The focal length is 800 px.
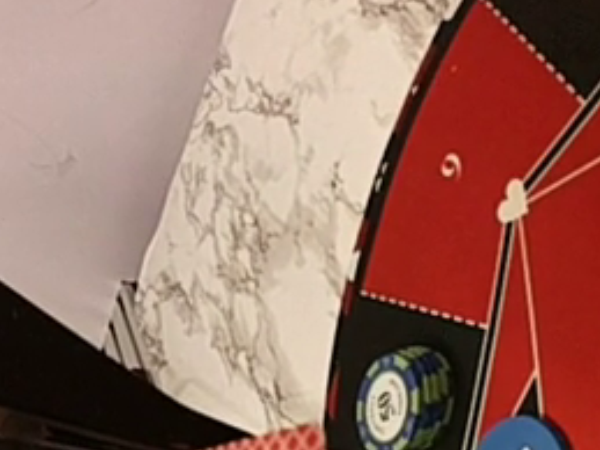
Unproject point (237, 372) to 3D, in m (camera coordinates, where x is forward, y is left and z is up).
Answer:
(0.467, 0.037, -0.087)

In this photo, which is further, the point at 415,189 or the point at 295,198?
the point at 295,198

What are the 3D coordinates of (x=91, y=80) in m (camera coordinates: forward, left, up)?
(0.642, 0.171, 0.122)

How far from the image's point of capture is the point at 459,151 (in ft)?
1.049

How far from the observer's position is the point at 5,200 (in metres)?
0.666

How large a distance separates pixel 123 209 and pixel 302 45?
290mm

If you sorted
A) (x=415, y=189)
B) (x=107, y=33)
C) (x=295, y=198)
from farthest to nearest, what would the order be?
1. (x=107, y=33)
2. (x=295, y=198)
3. (x=415, y=189)

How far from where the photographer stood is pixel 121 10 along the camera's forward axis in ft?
2.042

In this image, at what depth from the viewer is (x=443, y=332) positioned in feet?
1.000

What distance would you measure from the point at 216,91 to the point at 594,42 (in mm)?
374

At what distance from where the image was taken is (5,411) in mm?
130

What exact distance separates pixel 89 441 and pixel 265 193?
1.124ft

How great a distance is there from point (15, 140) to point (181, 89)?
0.484ft

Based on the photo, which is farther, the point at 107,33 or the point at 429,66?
the point at 107,33

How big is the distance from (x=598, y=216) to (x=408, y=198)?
0.361 ft

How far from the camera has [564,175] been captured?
265 mm

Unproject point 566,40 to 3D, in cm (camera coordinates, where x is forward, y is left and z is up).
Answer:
(27.6, -9.6, 6.8)

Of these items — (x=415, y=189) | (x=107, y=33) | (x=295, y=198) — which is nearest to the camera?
(x=415, y=189)

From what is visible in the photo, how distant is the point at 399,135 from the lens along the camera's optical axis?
1.185 feet

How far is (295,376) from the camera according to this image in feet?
1.326

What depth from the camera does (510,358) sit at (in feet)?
0.883

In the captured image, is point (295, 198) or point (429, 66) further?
point (295, 198)

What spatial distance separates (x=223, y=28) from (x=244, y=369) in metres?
0.318
